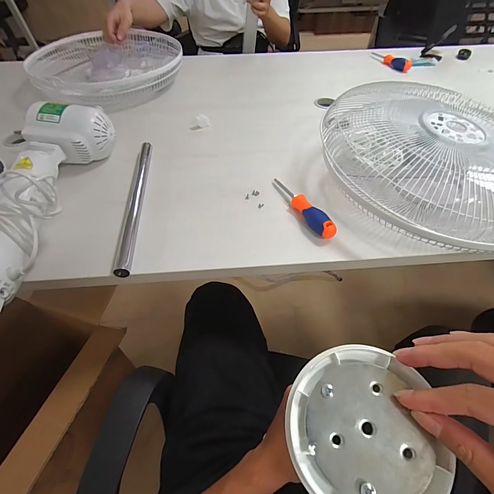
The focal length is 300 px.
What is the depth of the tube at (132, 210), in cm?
57.4
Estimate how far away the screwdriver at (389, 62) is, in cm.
105.5
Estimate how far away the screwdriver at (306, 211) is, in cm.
55.2
